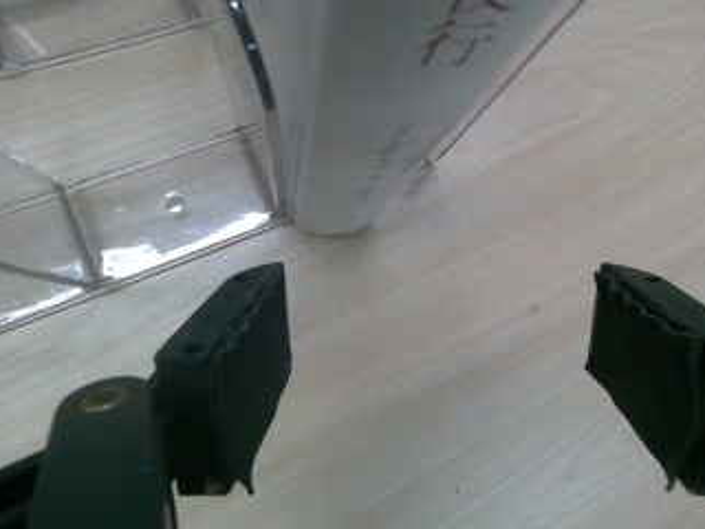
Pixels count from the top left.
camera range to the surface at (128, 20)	22 cm
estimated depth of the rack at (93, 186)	21 cm
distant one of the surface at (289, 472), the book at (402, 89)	The surface at (289, 472)
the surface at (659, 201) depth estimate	25 cm
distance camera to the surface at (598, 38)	25 cm
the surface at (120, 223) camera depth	21 cm
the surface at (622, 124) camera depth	25 cm
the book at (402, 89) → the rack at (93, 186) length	17 cm
